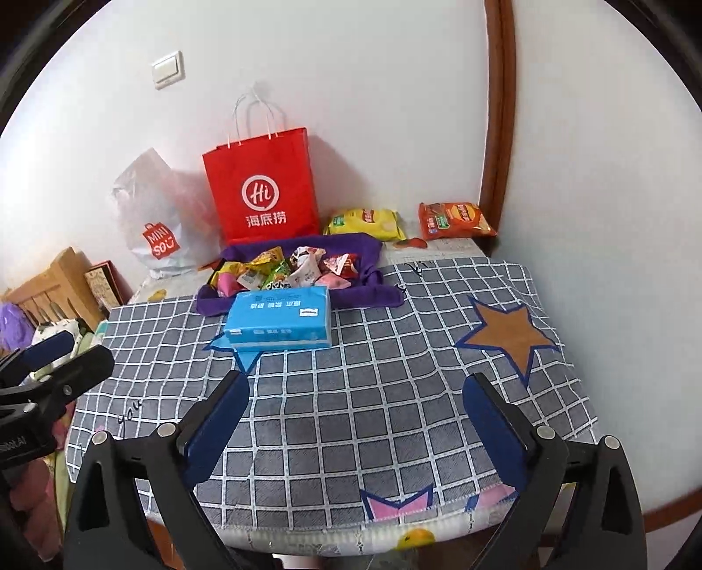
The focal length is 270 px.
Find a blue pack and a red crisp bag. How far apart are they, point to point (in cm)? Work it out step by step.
Blue pack: pixel (279, 319), depth ≈ 36.9 cm
Red crisp bag: pixel (447, 218), depth ≈ 63.2 cm
Difference in the image plane ≈ 40.7 cm
Depth difference = 63.2 - 36.9 = 26.3 cm
Distance = sqrt(difference in the image plane^2 + depth difference^2) = sqrt(40.7^2 + 26.3^2) = 48.5 cm
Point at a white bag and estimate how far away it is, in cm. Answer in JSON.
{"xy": [169, 226], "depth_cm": 49.5}
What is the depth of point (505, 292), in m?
0.47
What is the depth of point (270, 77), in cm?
43.0
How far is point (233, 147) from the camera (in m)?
0.45
